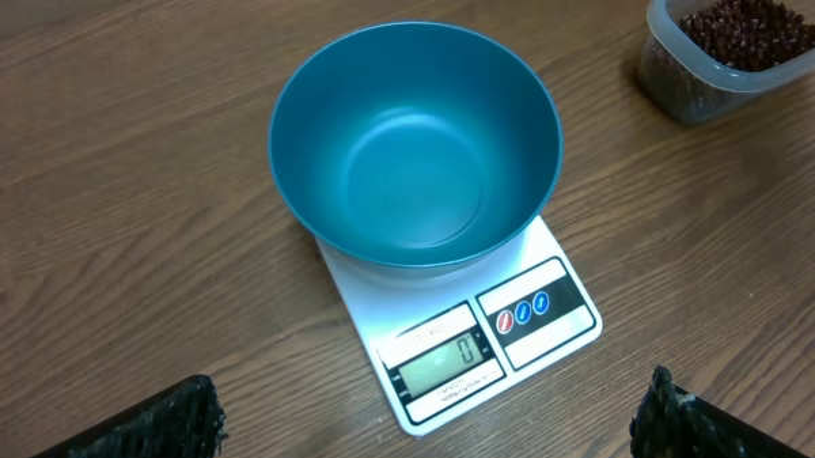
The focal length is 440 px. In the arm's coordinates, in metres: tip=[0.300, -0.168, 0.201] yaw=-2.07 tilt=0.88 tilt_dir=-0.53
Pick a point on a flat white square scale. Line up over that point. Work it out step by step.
Flat white square scale: pixel (545, 306)
Going straight down, the gripper lands at: (420, 429)
Offset right in the image ~ 0.083 m
Offset up in the image ~ 0.078 m
Image right, in the arm's axes = (cos(yaw), sin(yaw)) = (cos(-2.07), sin(-2.07)) = (-0.479, -0.878)
Image up, in the arm's axes = (-sin(yaw), cos(yaw)) = (0.878, -0.479)
Move = offset right * image right + offset up * image up = 0.083 * (-0.479, -0.878) + 0.078 * (0.878, -0.479) = (0.029, -0.110) m
Target = tip + move = (0.300, -0.168) + (0.029, -0.110) = (0.329, -0.278) m
Distance to move = sqrt(0.029**2 + (-0.110)**2) = 0.114 m
Lined up before moving (within 0.02 m)? 0.114 >= 0.02, so no
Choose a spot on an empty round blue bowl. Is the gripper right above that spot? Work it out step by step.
Empty round blue bowl: pixel (413, 162)
Going straight down, the gripper lands at: (420, 429)
Offset right in the image ~ -0.008 m
Offset up in the image ~ 0.174 m
Image right, in the arm's axes = (cos(yaw), sin(yaw)) = (cos(-2.07), sin(-2.07)) = (-0.479, -0.878)
Image up, in the arm's axes = (-sin(yaw), cos(yaw)) = (0.878, -0.479)
Move = offset right * image right + offset up * image up = -0.008 * (-0.479, -0.878) + 0.174 * (0.878, -0.479) = (0.157, -0.076) m
Target = tip + move = (0.300, -0.168) + (0.157, -0.076) = (0.457, -0.244) m
Distance to move = sqrt(0.157**2 + (-0.076)**2) = 0.174 m
Lined up (within 0.02 m)? 0.174 >= 0.02, so no
